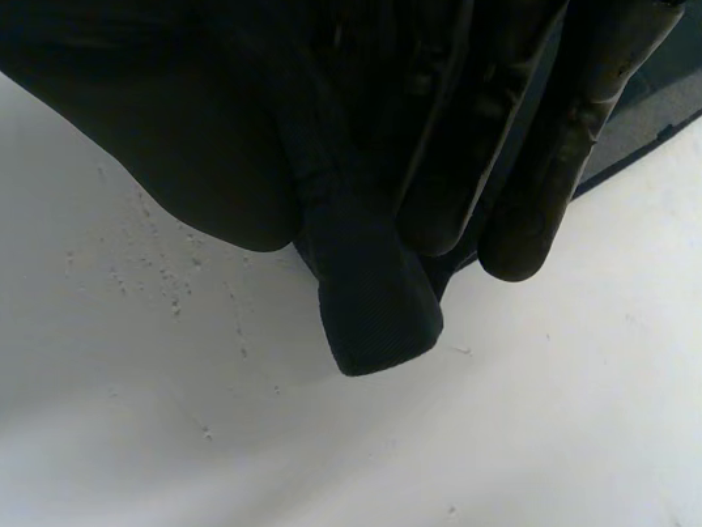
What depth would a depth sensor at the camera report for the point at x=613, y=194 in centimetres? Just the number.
19.0
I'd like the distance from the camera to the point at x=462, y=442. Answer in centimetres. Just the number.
15.1
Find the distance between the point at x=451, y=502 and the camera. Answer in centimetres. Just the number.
14.7
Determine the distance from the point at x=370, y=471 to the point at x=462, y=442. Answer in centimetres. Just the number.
3.0
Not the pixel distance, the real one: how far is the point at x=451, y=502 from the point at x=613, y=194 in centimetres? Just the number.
12.4
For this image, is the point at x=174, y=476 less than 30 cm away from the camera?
yep
